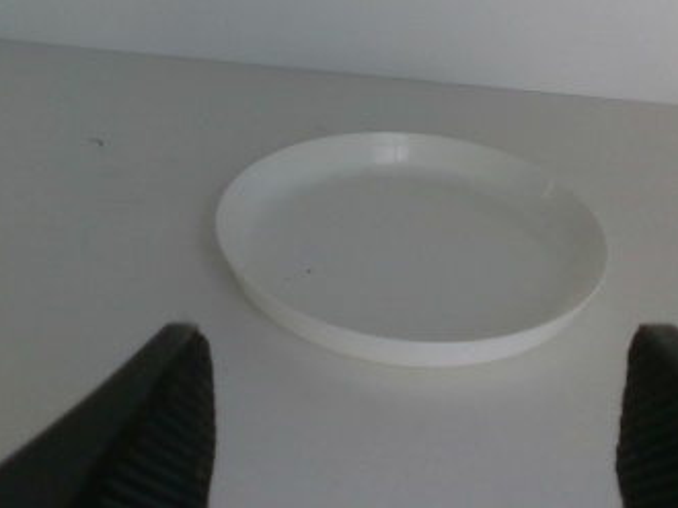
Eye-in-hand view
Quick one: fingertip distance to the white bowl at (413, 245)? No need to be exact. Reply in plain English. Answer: roughly 340 mm
